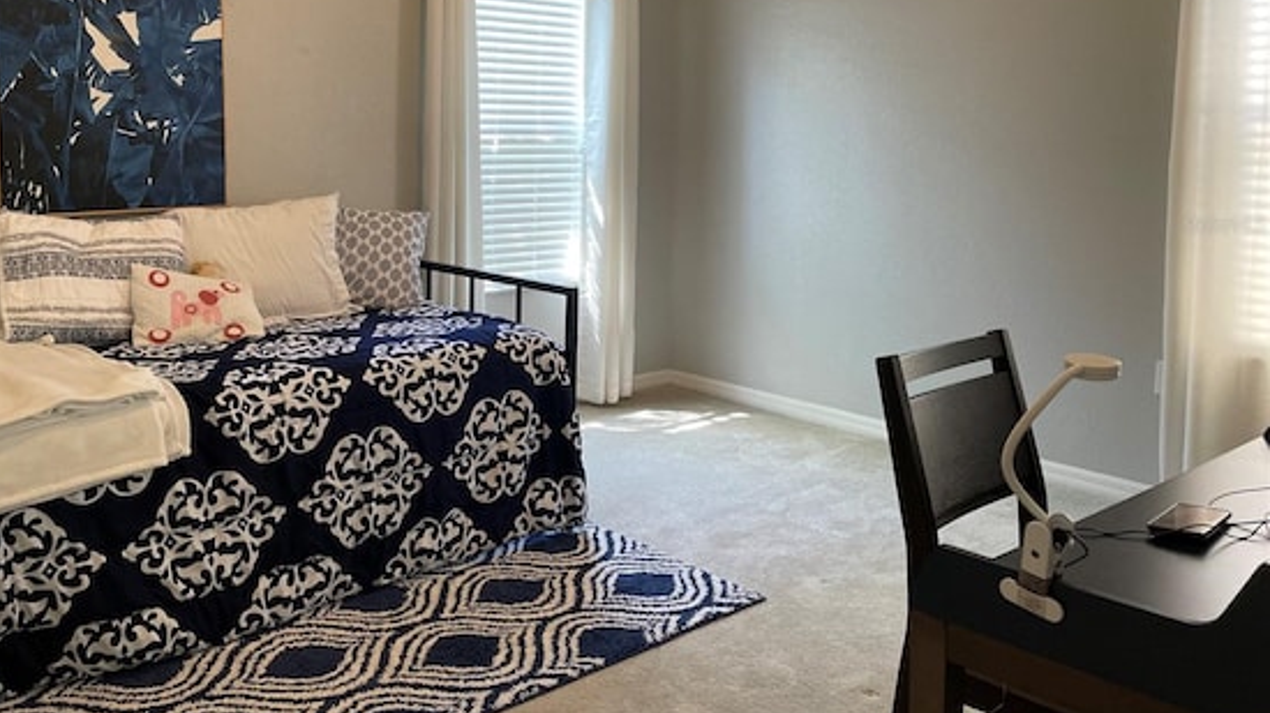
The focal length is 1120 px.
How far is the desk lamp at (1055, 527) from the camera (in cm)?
111.4
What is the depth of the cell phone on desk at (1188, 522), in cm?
138.1
